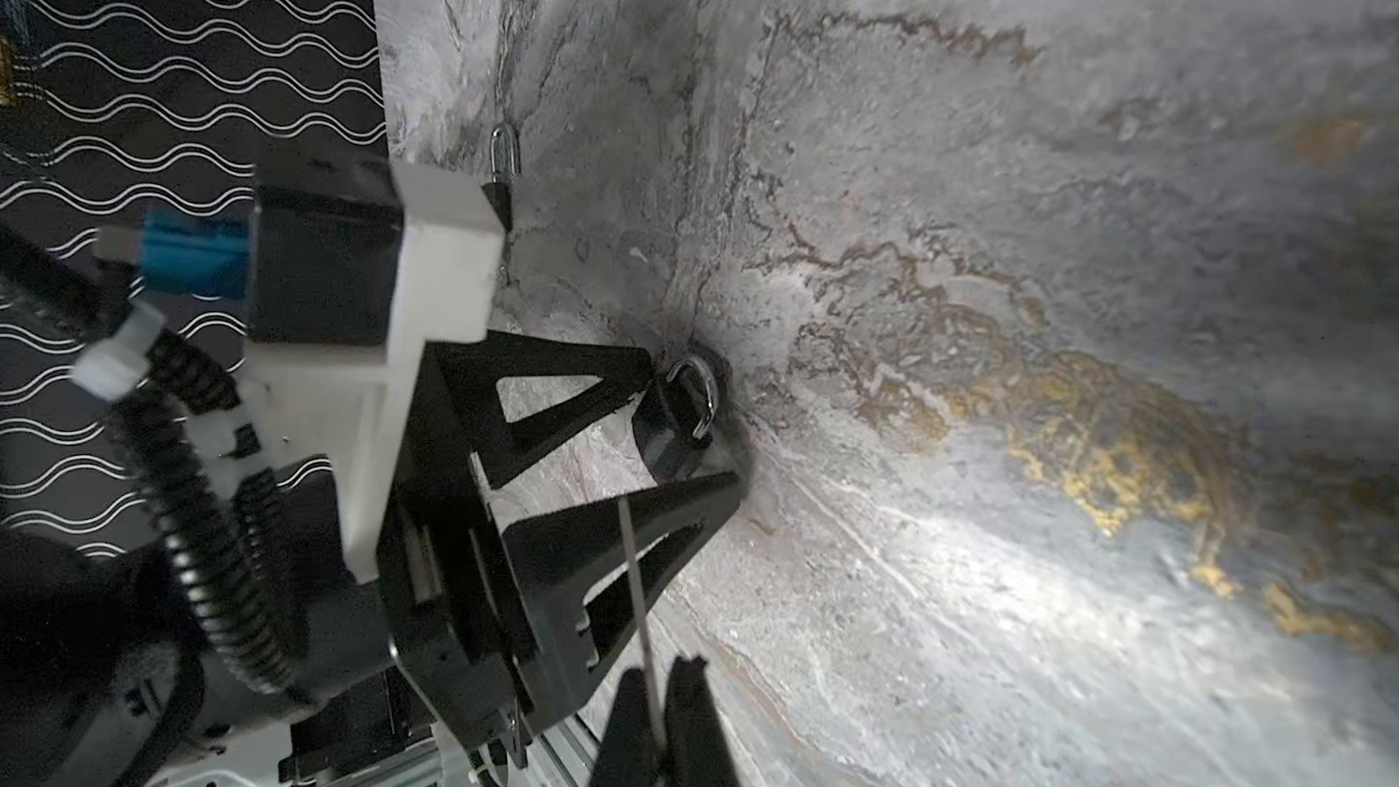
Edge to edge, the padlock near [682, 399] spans 3.1 centimeters.
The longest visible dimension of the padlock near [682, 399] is 4.3 centimeters.
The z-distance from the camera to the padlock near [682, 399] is 21.5 centimeters.
